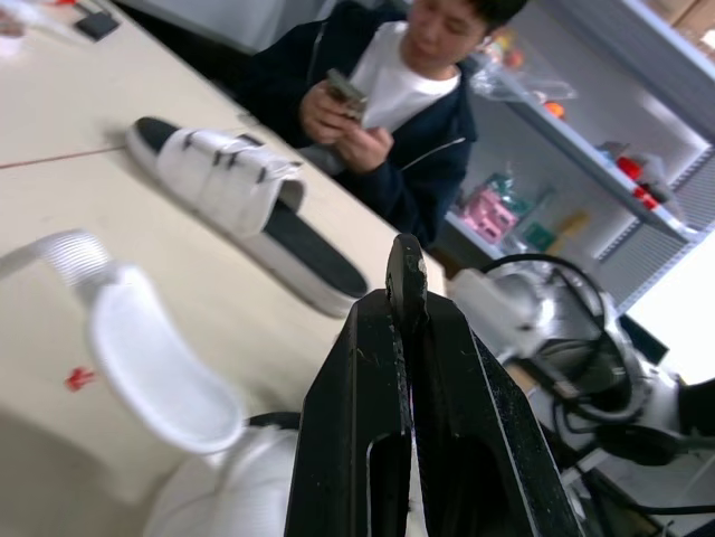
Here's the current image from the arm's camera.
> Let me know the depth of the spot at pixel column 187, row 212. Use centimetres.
Roughly 38.2 centimetres from the viewpoint.
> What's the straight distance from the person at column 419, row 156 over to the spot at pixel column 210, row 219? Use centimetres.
Estimated: 65.1 centimetres.
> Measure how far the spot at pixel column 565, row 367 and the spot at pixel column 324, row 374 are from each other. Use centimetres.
I'd say 28.6 centimetres.
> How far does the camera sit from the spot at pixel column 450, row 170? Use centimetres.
Somewhere near 96.2 centimetres.
